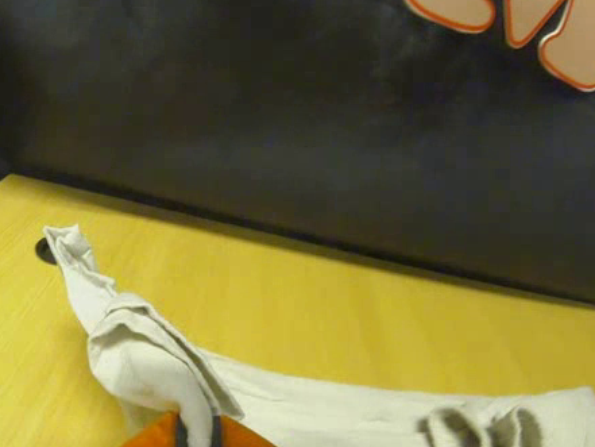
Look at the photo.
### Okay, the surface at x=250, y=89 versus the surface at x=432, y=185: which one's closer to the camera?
the surface at x=250, y=89

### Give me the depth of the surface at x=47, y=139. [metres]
0.422 m

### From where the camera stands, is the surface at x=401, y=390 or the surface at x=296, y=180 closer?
the surface at x=401, y=390

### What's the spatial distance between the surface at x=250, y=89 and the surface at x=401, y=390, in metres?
0.345 m

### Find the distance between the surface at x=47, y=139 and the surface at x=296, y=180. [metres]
0.290 m

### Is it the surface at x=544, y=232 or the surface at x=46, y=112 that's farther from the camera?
the surface at x=544, y=232

